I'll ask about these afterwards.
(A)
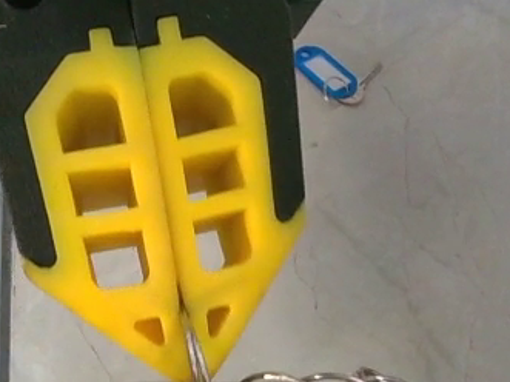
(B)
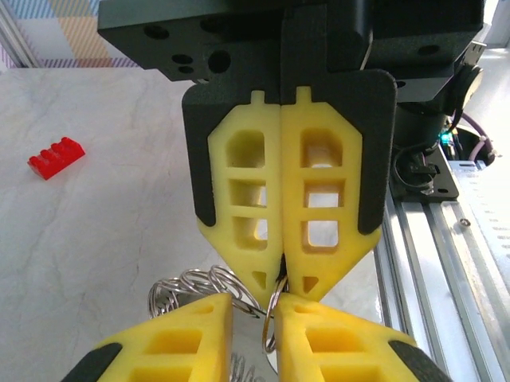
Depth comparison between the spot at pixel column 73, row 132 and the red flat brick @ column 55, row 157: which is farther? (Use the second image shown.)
the spot at pixel column 73, row 132
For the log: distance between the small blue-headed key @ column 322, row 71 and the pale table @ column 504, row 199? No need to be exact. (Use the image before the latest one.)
roughly 0.13 m
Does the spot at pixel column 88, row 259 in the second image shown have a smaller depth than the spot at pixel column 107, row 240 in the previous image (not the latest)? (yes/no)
no
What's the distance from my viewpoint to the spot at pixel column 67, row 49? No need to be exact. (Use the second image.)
roughly 0.71 m
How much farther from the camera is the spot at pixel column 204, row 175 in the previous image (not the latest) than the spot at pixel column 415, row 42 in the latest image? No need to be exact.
0.02 m
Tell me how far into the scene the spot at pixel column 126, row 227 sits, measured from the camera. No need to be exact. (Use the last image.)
roughly 0.36 m
